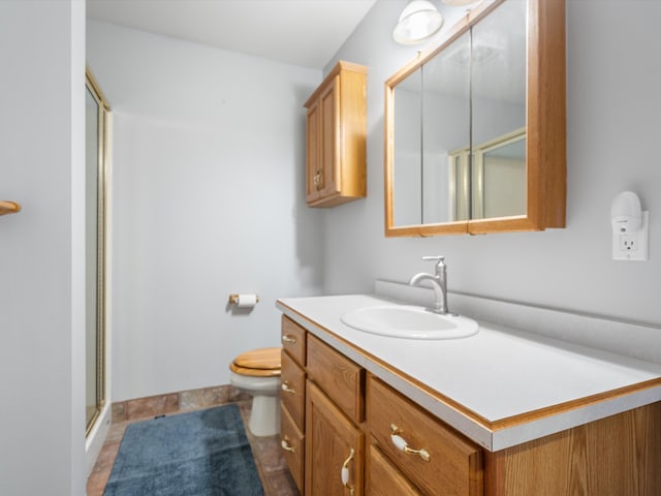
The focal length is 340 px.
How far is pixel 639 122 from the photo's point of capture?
80cm

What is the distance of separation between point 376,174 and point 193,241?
1.30 m

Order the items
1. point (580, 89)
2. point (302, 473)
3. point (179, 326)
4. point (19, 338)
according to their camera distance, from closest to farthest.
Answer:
point (580, 89) < point (19, 338) < point (302, 473) < point (179, 326)

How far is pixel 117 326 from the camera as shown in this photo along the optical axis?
2.13 m

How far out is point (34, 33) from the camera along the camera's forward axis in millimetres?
1108

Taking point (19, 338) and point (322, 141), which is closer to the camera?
point (19, 338)

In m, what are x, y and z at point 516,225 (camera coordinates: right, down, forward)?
(0.55, -0.07, 1.02)

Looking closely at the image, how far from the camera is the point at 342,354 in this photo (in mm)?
995

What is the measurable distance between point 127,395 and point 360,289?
1.61 meters

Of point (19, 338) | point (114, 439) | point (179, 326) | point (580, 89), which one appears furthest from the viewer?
point (179, 326)

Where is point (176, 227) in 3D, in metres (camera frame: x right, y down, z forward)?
(-1.03, -0.13, 2.27)

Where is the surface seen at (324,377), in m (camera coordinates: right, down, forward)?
(-0.02, 0.43, 1.12)

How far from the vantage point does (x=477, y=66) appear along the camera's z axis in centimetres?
120

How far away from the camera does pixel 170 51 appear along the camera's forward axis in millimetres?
2268

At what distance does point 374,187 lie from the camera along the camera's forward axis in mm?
1937

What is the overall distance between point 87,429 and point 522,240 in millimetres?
2124

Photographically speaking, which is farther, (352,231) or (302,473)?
(352,231)

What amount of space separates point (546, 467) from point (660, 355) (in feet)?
1.39

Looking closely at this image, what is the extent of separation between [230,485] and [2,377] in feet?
3.32

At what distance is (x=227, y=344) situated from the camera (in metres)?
2.39

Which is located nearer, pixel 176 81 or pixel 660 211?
pixel 660 211

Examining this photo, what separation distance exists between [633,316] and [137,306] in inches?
94.2

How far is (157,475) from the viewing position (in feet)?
5.31
